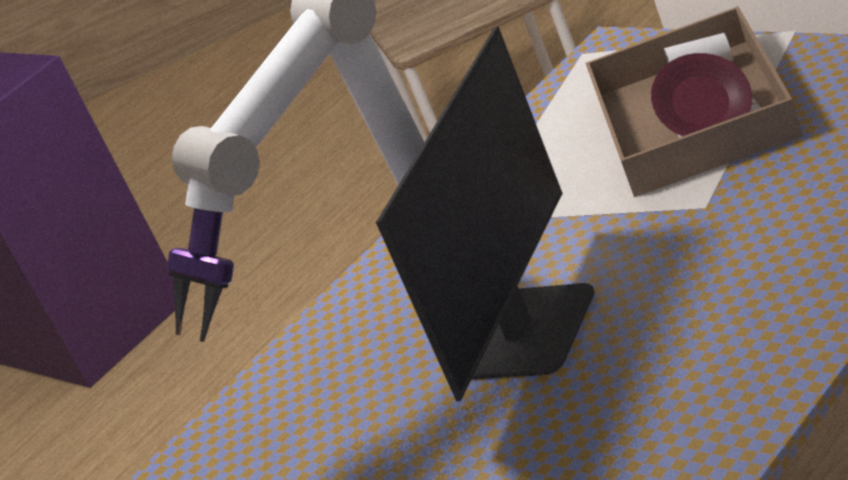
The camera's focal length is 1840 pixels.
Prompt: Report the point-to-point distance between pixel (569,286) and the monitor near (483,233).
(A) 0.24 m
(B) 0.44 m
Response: (A) 0.24 m

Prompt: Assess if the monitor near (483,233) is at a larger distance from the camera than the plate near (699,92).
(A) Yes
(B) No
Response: (B) No

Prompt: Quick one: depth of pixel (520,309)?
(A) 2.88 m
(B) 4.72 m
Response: (A) 2.88 m

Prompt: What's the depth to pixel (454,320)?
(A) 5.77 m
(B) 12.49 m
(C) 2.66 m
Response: (C) 2.66 m

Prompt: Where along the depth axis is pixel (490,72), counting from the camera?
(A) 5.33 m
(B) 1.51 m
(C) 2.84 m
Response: (C) 2.84 m

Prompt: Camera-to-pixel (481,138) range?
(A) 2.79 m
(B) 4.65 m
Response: (A) 2.79 m

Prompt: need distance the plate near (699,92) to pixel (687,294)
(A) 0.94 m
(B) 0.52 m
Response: (B) 0.52 m

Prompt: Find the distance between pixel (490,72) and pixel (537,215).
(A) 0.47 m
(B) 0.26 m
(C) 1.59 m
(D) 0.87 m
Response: (B) 0.26 m

